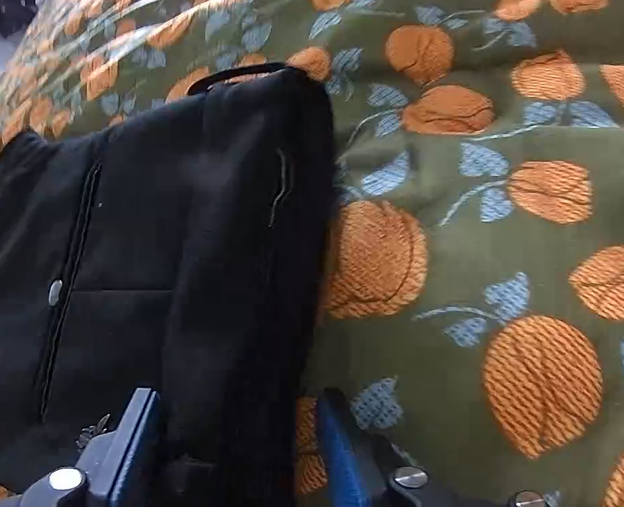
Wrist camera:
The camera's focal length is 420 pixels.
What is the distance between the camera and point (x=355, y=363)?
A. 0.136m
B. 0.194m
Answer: A. 0.136m
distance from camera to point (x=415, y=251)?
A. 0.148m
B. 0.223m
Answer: A. 0.148m
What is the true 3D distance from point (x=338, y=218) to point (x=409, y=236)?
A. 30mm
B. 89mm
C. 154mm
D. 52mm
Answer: A. 30mm
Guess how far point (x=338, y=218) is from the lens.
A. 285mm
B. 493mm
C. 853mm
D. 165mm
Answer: D. 165mm
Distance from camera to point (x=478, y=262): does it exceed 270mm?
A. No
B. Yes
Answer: A. No
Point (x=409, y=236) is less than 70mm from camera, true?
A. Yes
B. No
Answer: B. No
